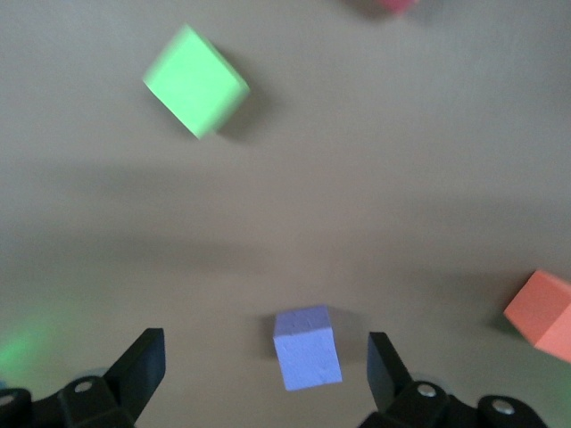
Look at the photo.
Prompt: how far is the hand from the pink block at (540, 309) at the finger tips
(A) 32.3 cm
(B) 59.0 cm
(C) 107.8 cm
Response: A

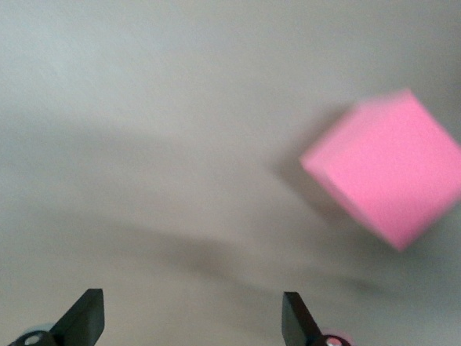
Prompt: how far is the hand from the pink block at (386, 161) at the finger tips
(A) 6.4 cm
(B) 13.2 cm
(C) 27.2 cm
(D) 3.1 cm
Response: B

